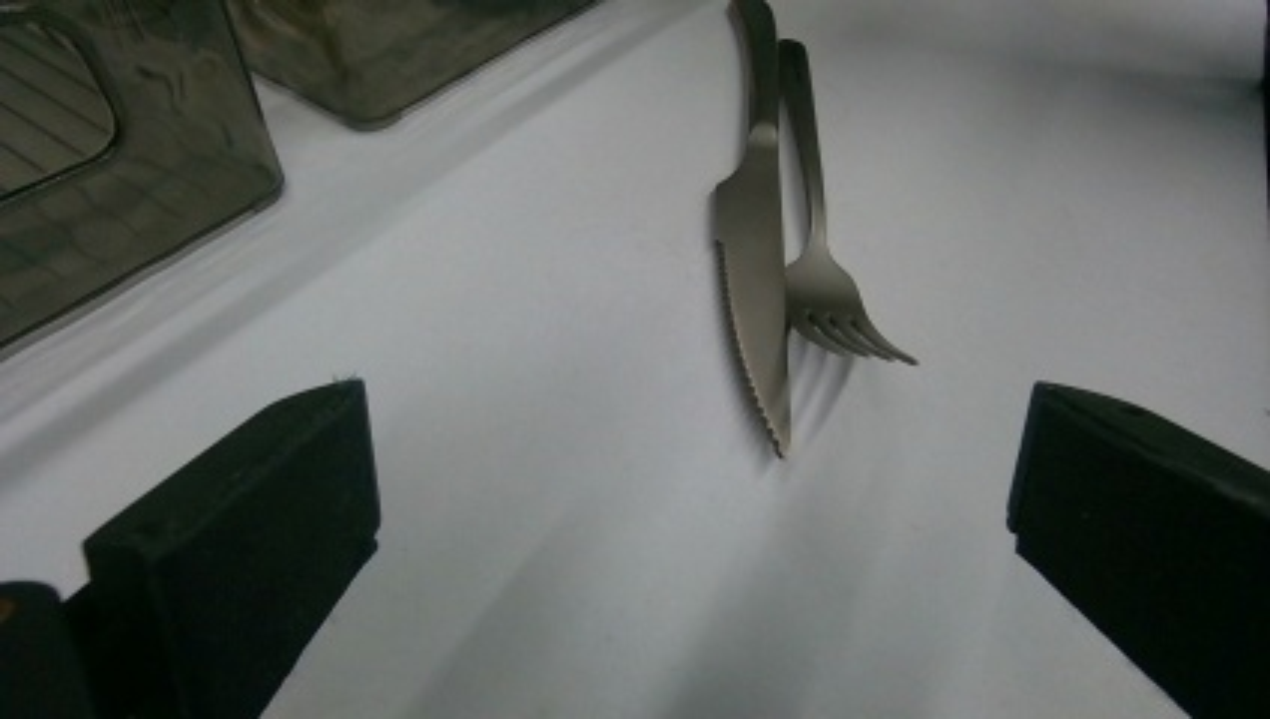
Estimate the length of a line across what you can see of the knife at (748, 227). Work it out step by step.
Physical size ≈ 2.0 cm
Opposite edges: (717, 229), (780, 226)
Size in pixels = √((780 − 717)² + (229 − 226)²) = 63 px
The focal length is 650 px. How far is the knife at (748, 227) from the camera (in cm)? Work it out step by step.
Distance from the camera = focal length × physical size ÷ size in pixels = 650 × 2.0 ÷ 63 = 20.6 cm
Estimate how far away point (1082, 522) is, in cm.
7.3
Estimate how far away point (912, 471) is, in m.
0.157
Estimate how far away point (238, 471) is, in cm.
6.4
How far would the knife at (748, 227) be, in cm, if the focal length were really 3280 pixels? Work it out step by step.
Distance from the camera = focal length × physical size ÷ size in pixels = 3280 × 2.0 ÷ 63 = 104.1 cm
